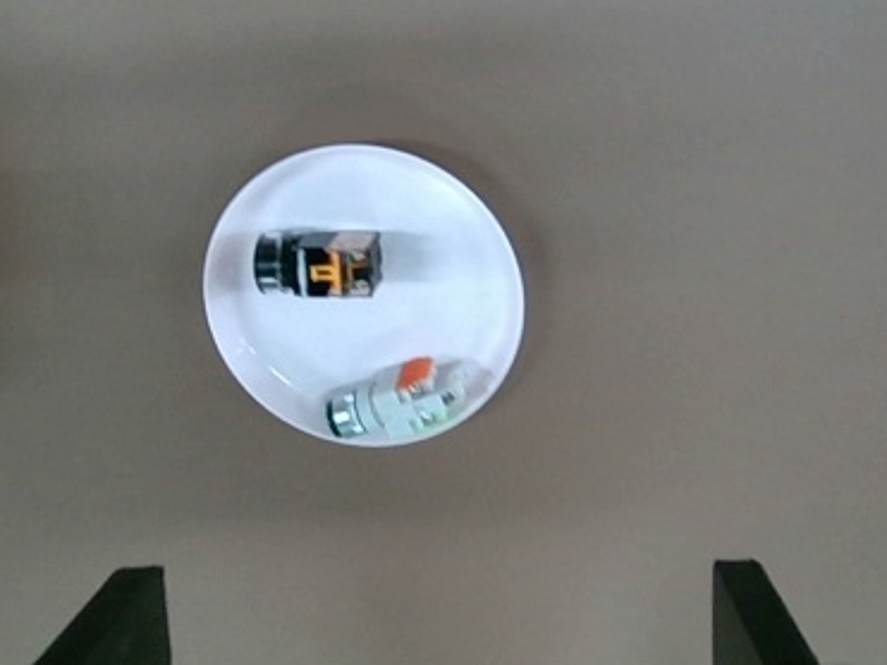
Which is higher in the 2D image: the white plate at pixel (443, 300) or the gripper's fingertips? The white plate at pixel (443, 300).
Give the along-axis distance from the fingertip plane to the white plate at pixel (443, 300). 378 mm.
